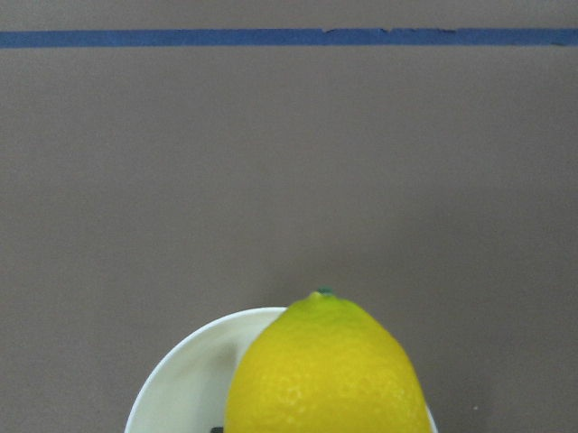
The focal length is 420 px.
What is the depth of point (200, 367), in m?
0.18
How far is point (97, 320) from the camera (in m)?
0.21
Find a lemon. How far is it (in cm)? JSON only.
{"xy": [323, 370], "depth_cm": 12.9}
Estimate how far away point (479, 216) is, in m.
0.21
